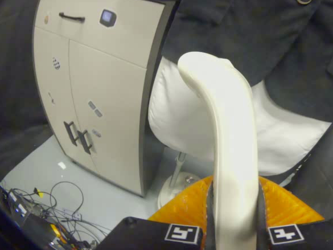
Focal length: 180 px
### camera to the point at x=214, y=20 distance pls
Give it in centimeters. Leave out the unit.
20.4

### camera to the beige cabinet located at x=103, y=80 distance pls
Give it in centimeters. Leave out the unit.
40.2

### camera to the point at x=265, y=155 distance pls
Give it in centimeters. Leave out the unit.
31.1

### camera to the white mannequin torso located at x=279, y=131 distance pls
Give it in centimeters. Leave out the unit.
27.7

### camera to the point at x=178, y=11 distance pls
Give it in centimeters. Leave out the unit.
21.2

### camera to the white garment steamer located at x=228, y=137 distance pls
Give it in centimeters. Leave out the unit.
11.4

